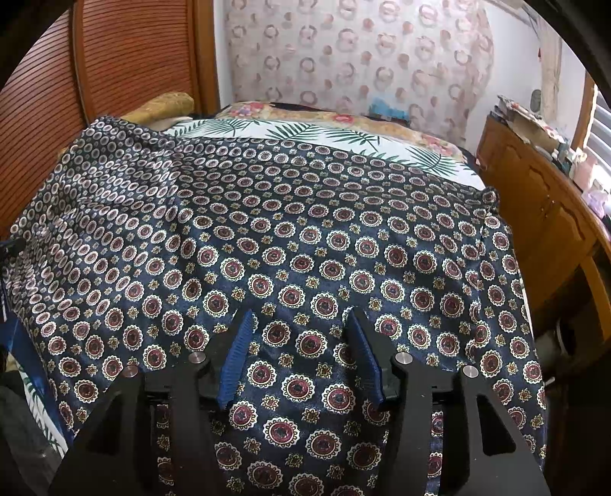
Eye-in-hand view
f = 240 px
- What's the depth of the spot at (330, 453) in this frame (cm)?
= 7.3
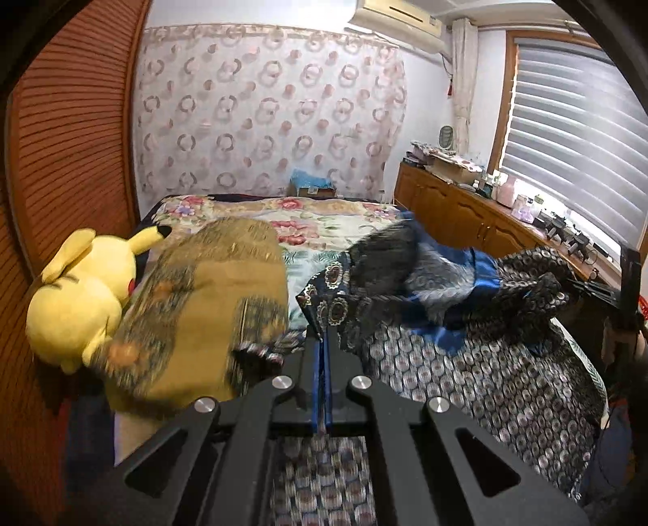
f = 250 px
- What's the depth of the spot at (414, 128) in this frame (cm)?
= 200.3
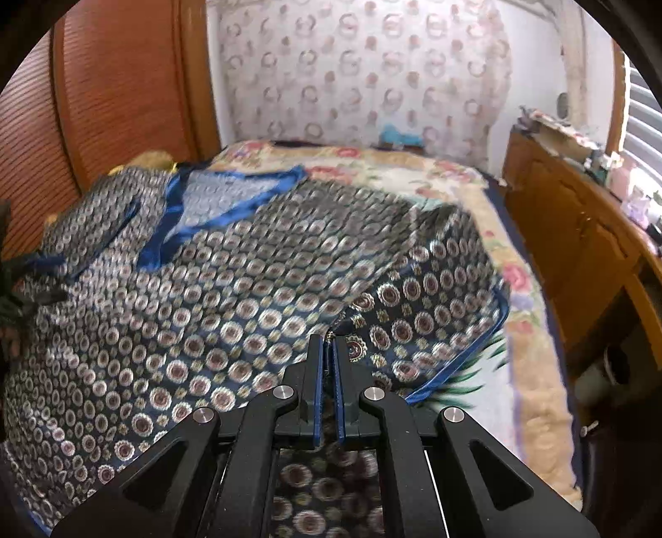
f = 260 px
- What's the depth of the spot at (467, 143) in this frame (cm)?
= 161.5
